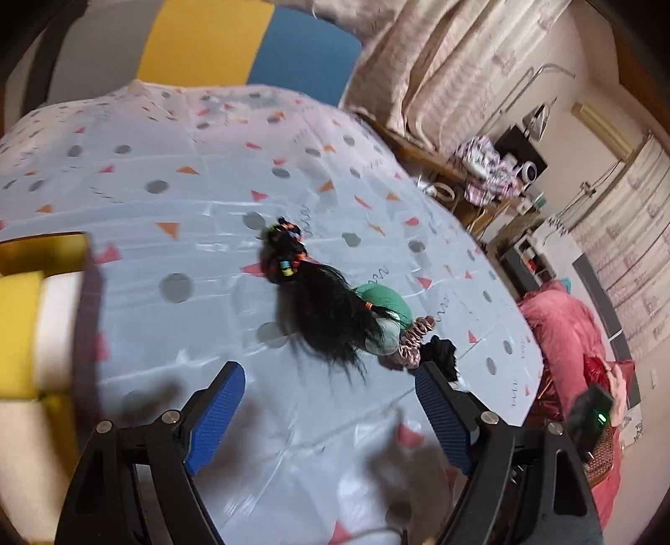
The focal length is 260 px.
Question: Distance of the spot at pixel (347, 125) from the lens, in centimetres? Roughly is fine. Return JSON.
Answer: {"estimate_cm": 56}

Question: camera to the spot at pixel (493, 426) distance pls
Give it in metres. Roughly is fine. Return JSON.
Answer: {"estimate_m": 0.06}

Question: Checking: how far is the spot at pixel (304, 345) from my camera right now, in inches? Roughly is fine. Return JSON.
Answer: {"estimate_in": 9}

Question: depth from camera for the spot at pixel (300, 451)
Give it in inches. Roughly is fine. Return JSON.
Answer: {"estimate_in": 7}

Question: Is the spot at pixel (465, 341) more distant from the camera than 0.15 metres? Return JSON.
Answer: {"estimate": true}

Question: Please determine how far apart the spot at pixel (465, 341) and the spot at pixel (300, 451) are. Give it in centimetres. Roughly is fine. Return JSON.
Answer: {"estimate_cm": 30}

